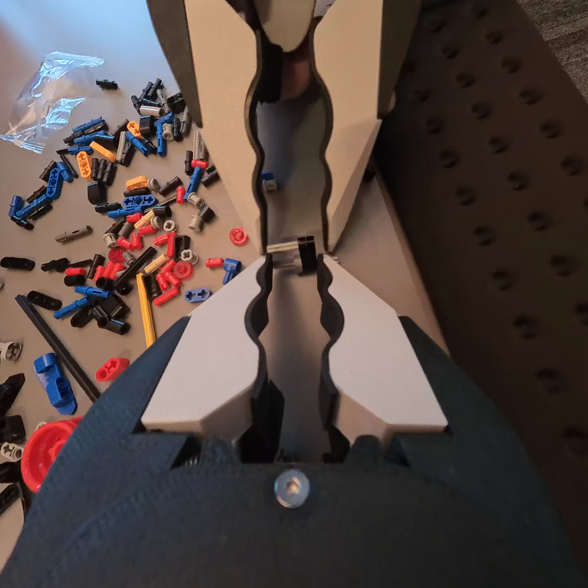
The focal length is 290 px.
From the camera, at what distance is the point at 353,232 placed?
0.529 ft

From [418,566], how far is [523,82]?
20.6 cm

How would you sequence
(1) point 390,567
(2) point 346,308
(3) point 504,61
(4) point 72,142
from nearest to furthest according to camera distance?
(1) point 390,567 < (2) point 346,308 < (3) point 504,61 < (4) point 72,142

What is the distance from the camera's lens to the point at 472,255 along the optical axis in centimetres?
12.9

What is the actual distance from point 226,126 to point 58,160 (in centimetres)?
17.7

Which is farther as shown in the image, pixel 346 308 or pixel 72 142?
pixel 72 142

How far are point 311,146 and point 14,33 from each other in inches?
12.22

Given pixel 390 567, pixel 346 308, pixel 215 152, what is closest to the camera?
pixel 390 567

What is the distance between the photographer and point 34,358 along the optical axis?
0.176 metres

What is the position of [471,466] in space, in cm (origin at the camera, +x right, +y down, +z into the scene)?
(3.5, 3.3, 5.6)

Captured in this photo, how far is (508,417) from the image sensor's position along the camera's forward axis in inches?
4.48

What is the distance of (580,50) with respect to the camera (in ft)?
3.062

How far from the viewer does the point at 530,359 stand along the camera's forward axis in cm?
11.6

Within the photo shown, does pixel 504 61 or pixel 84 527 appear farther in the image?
pixel 504 61

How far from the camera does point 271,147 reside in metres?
0.183

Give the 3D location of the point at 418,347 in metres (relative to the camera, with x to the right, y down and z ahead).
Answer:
(0.036, 0.015, 0.083)

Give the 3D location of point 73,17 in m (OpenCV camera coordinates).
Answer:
(-0.194, -0.244, 0.247)

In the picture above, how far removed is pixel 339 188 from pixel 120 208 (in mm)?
150

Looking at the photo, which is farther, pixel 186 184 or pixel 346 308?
pixel 186 184

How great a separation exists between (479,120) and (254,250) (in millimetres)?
136

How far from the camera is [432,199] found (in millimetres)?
139

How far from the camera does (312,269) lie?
15.7 centimetres

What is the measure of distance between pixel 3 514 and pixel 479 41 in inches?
14.36
